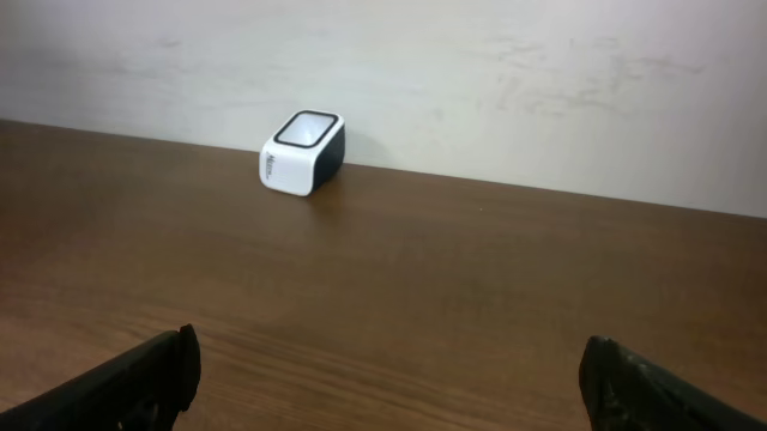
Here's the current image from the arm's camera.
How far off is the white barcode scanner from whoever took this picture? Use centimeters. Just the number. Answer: 52.5
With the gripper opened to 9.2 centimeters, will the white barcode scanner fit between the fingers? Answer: no
